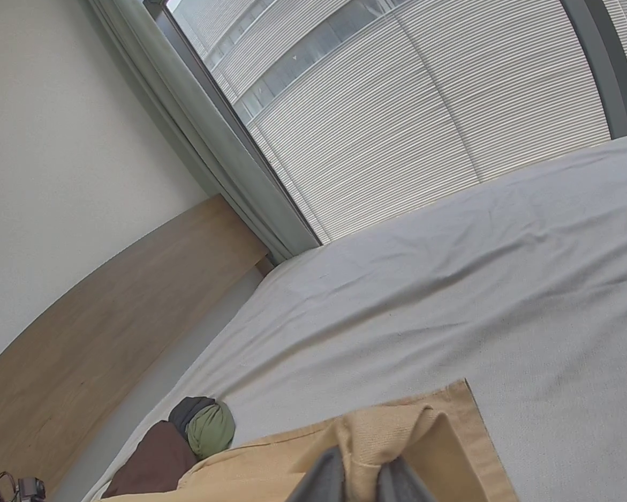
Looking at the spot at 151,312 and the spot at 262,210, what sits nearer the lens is the spot at 151,312.
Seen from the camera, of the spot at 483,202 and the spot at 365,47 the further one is the spot at 365,47.
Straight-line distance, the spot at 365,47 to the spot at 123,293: 48.9 inches.
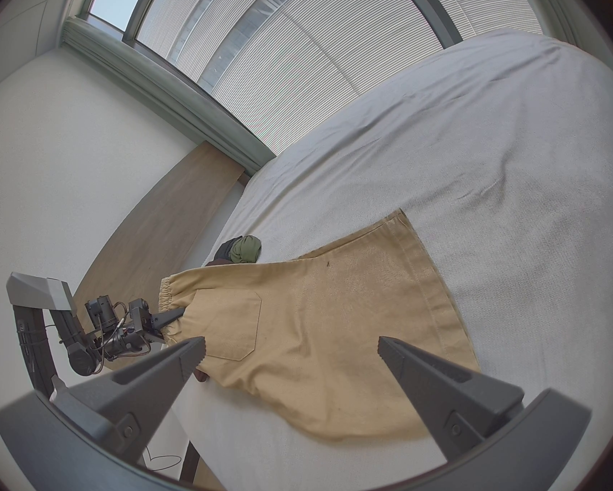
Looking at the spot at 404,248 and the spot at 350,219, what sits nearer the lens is the spot at 404,248.
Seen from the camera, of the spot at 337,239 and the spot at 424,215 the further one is the spot at 337,239.
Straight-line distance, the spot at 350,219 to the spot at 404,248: 5.1 inches.
